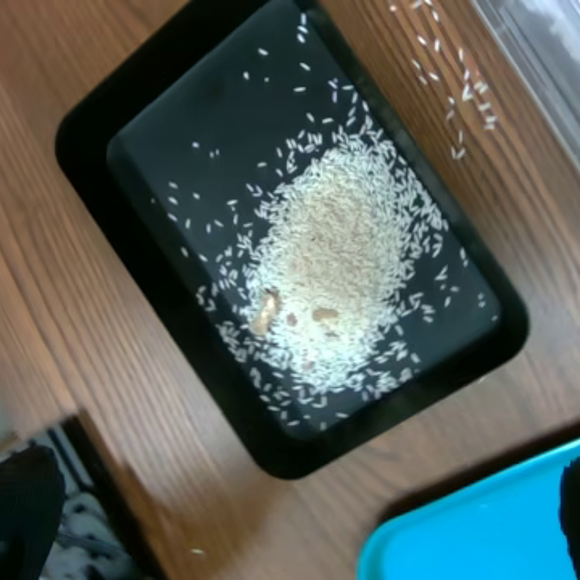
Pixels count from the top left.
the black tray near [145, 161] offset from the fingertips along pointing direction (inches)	11.4
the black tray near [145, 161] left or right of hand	left
